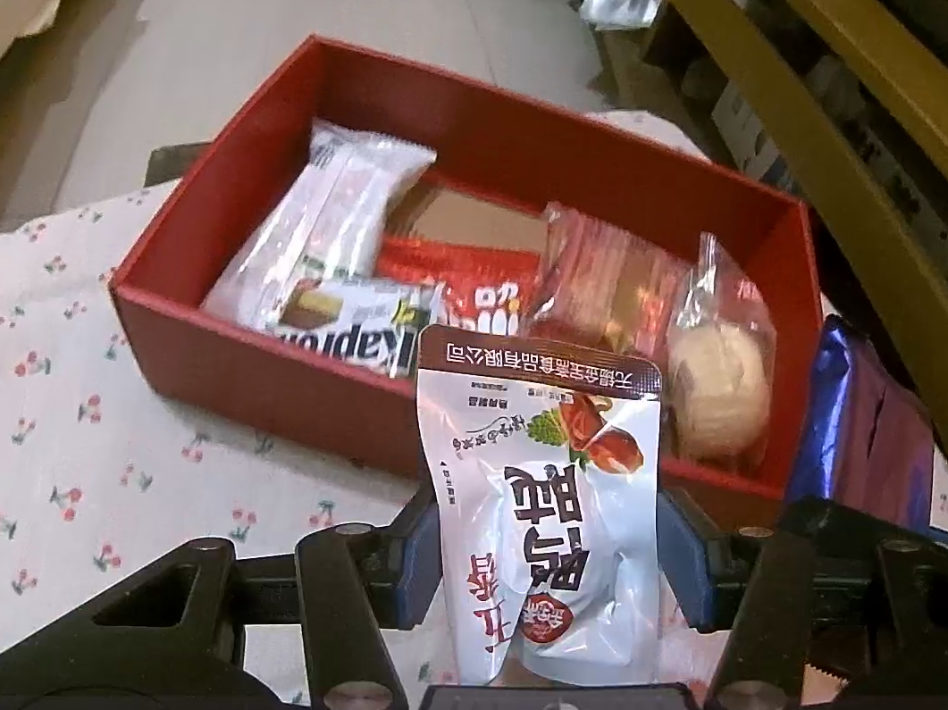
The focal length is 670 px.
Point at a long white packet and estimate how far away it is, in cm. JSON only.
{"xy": [539, 437], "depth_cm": 15.7}
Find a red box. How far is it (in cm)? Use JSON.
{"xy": [508, 150], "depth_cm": 34.7}
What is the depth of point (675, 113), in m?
0.788
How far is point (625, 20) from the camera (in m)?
0.861
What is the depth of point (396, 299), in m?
0.260
